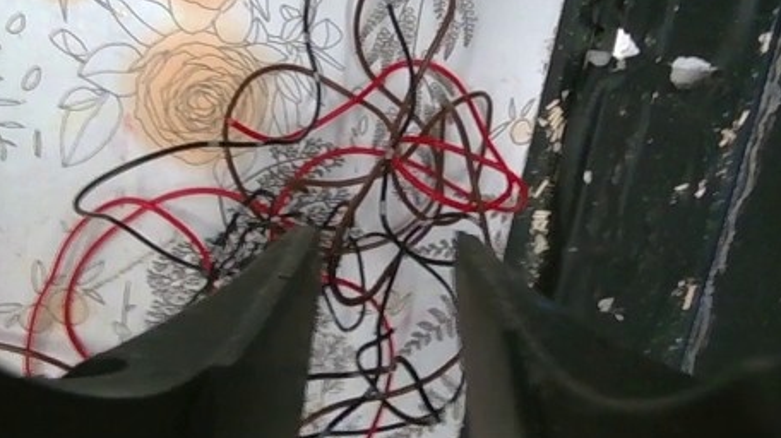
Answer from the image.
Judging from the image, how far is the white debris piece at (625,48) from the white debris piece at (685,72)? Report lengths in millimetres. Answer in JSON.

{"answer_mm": 25}

